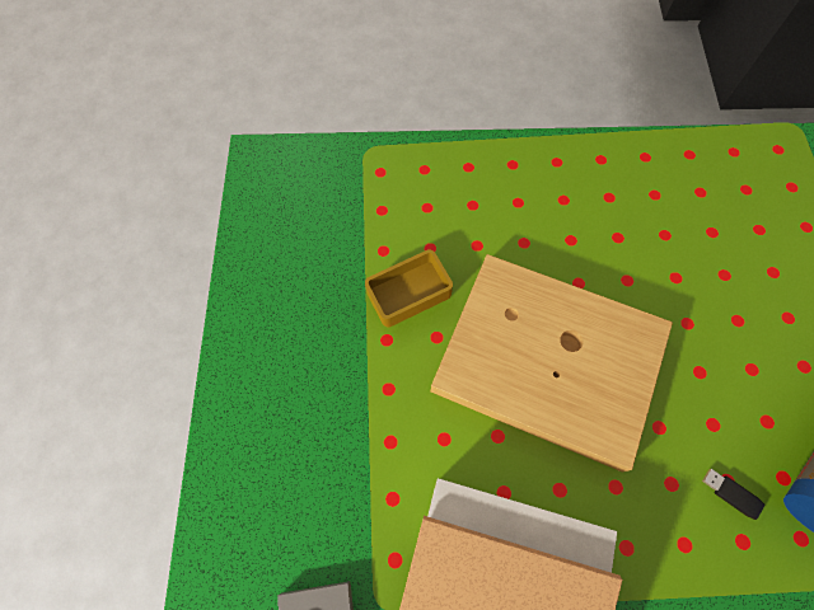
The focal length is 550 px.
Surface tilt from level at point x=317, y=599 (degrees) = 0
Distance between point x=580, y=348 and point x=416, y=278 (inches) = 6
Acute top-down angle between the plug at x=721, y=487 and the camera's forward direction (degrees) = 48
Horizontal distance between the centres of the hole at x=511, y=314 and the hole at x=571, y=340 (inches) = 2
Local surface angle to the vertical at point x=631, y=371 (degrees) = 90
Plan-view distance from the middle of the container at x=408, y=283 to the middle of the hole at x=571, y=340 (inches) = 6
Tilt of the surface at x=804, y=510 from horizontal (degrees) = 90
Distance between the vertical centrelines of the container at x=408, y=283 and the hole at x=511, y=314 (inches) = 4
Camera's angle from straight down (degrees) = 22
